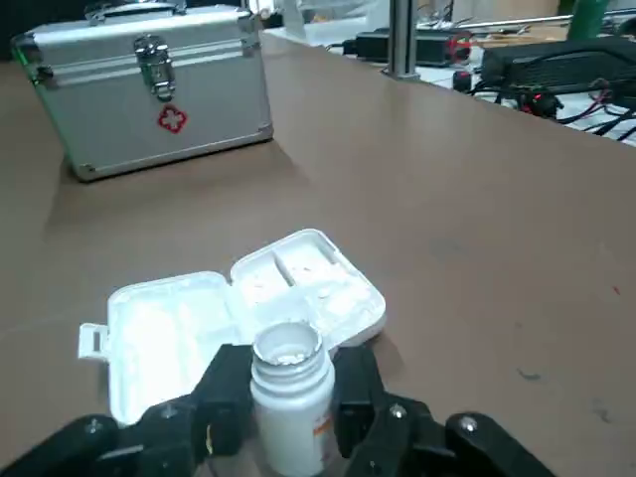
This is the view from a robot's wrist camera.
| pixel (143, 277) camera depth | 305 millimetres |
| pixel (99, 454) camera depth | 90 millimetres |
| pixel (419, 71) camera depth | 820 millimetres |
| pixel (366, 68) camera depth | 846 millimetres |
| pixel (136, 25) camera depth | 405 millimetres |
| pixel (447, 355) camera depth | 224 millimetres |
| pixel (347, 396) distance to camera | 114 millimetres |
